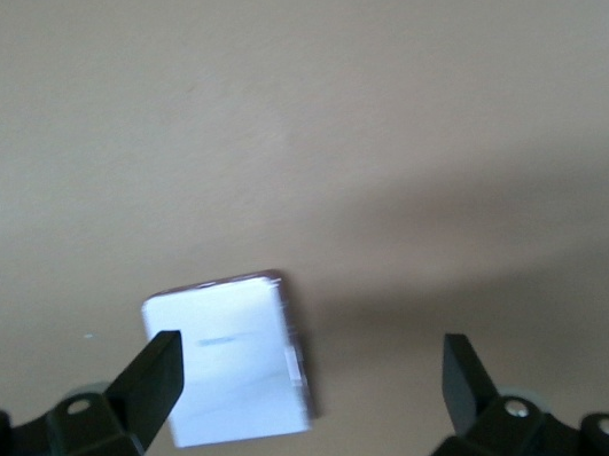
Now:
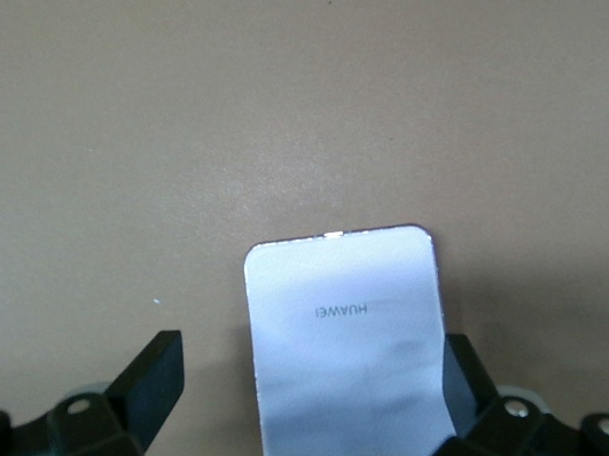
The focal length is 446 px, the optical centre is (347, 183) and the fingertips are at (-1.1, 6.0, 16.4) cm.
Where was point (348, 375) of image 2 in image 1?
[224, 385]
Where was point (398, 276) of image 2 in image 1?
[254, 315]
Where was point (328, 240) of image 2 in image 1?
[203, 290]
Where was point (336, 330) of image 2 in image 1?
[213, 355]
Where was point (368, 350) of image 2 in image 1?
[237, 367]
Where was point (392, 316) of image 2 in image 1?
[252, 344]
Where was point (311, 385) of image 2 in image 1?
[201, 392]
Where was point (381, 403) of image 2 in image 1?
[249, 402]
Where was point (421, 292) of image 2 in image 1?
[269, 326]
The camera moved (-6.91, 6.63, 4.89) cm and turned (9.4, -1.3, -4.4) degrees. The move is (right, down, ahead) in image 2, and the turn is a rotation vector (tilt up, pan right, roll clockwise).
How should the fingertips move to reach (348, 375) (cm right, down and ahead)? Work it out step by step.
Match in image 1: (224, 385)
Lens distortion: small
With the camera's turn undone = (224, 385) rotated by (-9.4, 1.3, 4.4) degrees = (205, 468)
Parallax in x = 205 - 348 = -143 px
Pixels from centre = 205 - 347 = -142 px
Depth = (focal length * move right - pixels from centre * move ahead) / parallax = (446 * (-6.91) - (-142) * 4.89) / (-143) = (-3081.86 - (-694.38)) / (-143) = -2387.48 / (-143) = 16.7 cm
Right of the camera = (x - centre x) * depth / focal length = (348 - 347) * 16.7 / 446 = 0.0 cm
Down from the camera = (y - centre y) * depth / focal length = (375 - 183) * 16.7 / 446 = 7.2 cm
From the fingertips = (right, down, depth) - fingertips = (0.0, 7.2, 16.7) - (-1.1, 6.0, 16.4) = (1.1, 1.2, 0.3) cm
Would closing now pinch that exact spot? maybe
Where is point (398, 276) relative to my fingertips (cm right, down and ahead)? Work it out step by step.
Match in image 1: (254, 315)
Lens distortion: small
With the camera's turn undone = (254, 315) rotated by (-9.4, 1.3, 4.4) degrees = (246, 391)
Parallax in x = 246 - 398 = -152 px
Pixels from centre = 246 - 347 = -101 px
Depth = (focal length * move right - pixels from centre * move ahead) / parallax = (446 * (-6.91) - (-101) * 4.89) / (-152) = (-3081.86 - (-493.89)) / (-152) = -2587.97 / (-152) = 17.0 cm
Right of the camera = (x - centre x) * depth / focal length = (398 - 347) * 17.0 / 446 = 1.9 cm
Down from the camera = (y - centre y) * depth / focal length = (276 - 183) * 17.0 / 446 = 3.5 cm
From the fingertips = (right, down, depth) - fingertips = (1.9, 3.5, 17.0) - (-1.1, 6.0, 16.4) = (3.0, -2.5, 0.6) cm
Would closing now pinch that exact spot? no
